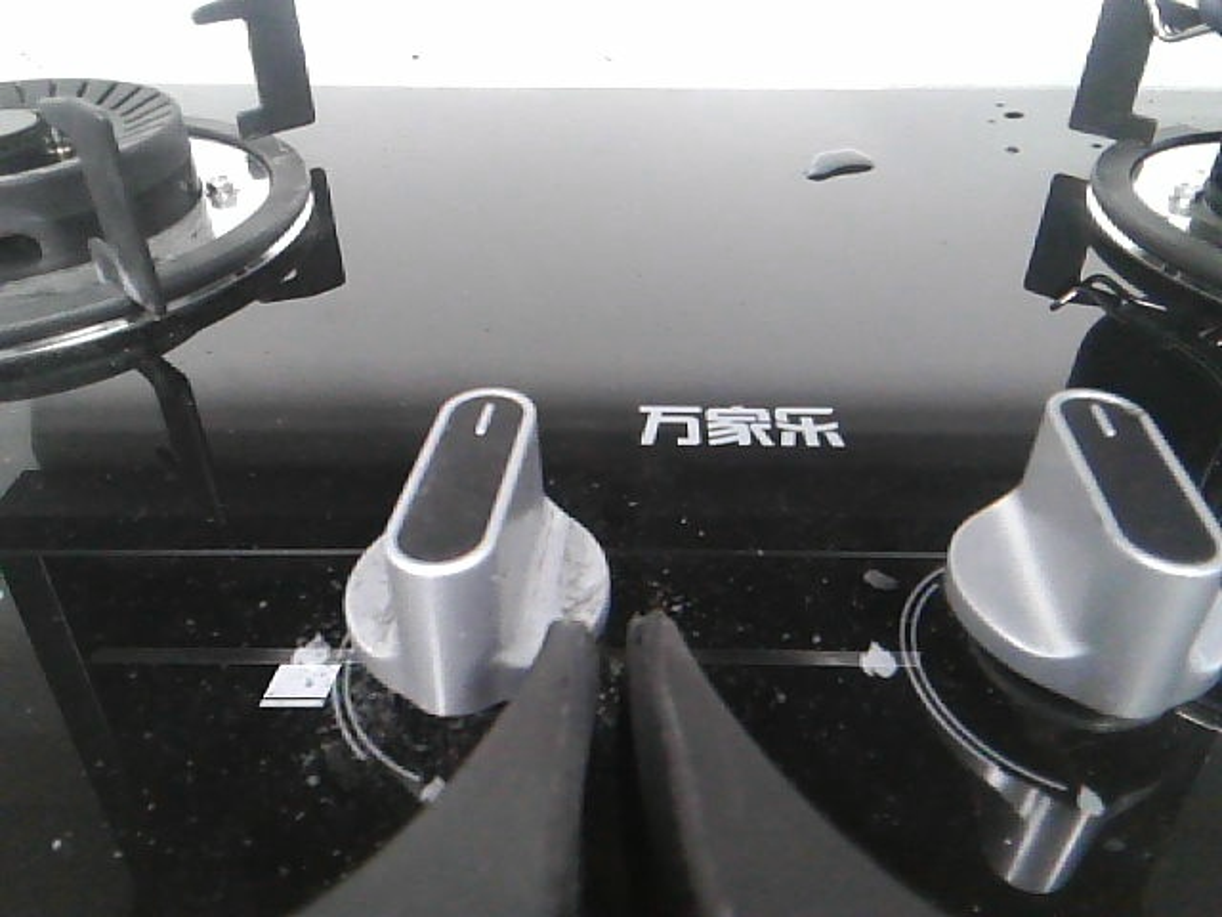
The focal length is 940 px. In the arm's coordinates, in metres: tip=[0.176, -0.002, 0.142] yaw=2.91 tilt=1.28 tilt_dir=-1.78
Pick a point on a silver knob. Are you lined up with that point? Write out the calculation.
Silver knob: pixel (472, 554)
Going straight down, the gripper lands at: (612, 834)
Offset right in the image ~ -0.018 m
Offset up in the image ~ 0.017 m
Image right, in the arm's axes = (cos(yaw), sin(yaw)) = (cos(2.91), sin(2.91)) = (-0.973, 0.230)
Image up, in the arm's axes = (-sin(yaw), cos(yaw)) = (-0.230, -0.973)
Move = offset right * image right + offset up * image up = -0.018 * (-0.973, 0.230) + 0.017 * (-0.230, -0.973) = (0.014, -0.021) m
Target = tip + move = (0.176, -0.002) + (0.014, -0.021) = (0.190, -0.023) m
Distance to move = sqrt(0.014**2 + (-0.021)**2) = 0.025 m
Lined up (within 0.02 m)? 0.025 >= 0.02, so no
